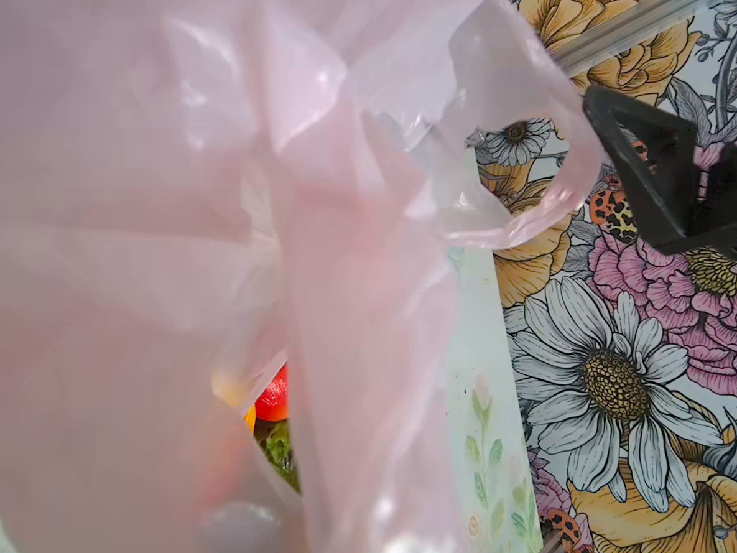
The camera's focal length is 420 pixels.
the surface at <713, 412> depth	60.4 cm
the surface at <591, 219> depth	72.2 cm
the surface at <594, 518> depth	68.6 cm
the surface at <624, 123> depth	21.6 cm
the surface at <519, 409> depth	69.6 cm
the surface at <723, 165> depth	21.4 cm
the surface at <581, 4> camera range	65.4 cm
